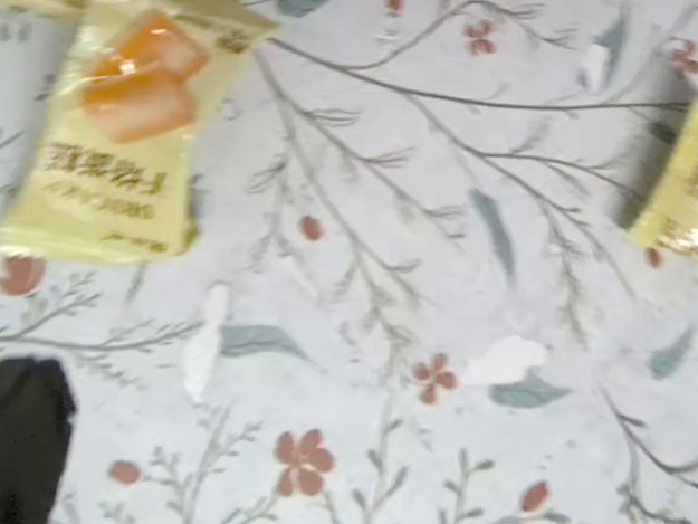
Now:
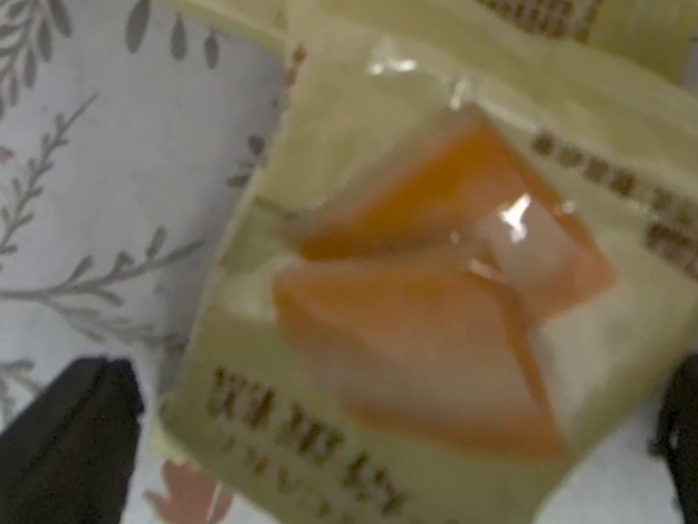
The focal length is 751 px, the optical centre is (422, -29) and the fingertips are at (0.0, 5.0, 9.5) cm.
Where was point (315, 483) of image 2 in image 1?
[99, 189]
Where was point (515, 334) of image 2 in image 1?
[176, 86]
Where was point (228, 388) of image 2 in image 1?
[58, 153]
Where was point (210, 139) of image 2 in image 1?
[24, 78]
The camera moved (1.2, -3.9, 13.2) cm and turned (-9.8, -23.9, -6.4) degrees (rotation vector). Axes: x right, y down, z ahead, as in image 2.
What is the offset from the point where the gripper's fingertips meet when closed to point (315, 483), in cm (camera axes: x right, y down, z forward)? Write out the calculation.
Same point in image 1: (99, 189)
Lens distortion: small
Without the rotation = (99, 189) rotated by (9.8, 23.9, 6.4) degrees = (422, 25)
Shift in y = 25 - 483 = -458 px
Pixels from centre = 25 - (-29) = 54 px
Depth = (focal length * move down - pixels from centre * move ahead) / shift = (751 * (-3.9) - 54 * 13.2) / (-458) = (-2928.9 - 712.8) / (-458) = -3641.7 / (-458) = 8.0 cm
Right of the camera ~ -1.1 cm
Down from the camera ~ 5.1 cm
Offset = (right, down, depth) - fingertips = (-1.1, 5.1, 8.0) - (0.0, 5.0, 9.5) = (-1.1, 0.1, -1.5) cm
Would closing now pinch that exact spot? yes
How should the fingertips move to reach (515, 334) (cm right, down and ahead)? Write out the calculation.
Same point in image 1: (176, 86)
Lens distortion: small
Without the rotation = (176, 86) rotated by (9.8, 23.9, 6.4) degrees = (495, -57)
Shift in y = -57 - 334 = -391 px
Pixels from centre = -57 - (-29) = -28 px
Depth = (focal length * move down - pixels from centre * move ahead) / shift = (751 * (-3.9) - (-28) * 13.2) / (-391) = (-2928.9 - (-369.6)) / (-391) = -2559.3 / (-391) = 6.5 cm
Right of the camera ~ 0.8 cm
Down from the camera ~ 3.0 cm
Offset = (right, down, depth) - fingertips = (0.8, 3.0, 6.5) - (0.0, 5.0, 9.5) = (0.8, -2.0, -3.0) cm
Would closing now pinch that exact spot? no
